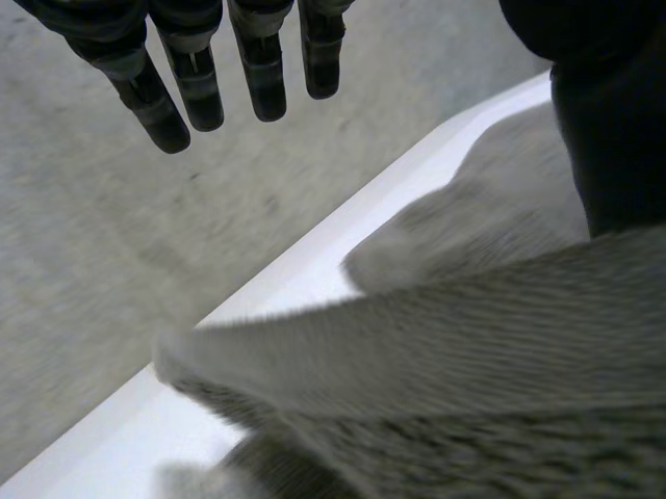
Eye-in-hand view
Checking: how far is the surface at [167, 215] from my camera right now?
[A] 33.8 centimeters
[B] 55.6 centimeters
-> B
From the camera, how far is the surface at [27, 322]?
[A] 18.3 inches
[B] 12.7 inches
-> A
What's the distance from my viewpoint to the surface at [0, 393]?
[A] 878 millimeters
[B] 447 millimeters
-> B
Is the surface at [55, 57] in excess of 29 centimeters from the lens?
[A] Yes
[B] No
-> A
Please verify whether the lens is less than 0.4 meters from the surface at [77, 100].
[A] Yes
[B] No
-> B
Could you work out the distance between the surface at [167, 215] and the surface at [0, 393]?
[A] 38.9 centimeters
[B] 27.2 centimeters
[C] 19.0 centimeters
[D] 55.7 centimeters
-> B
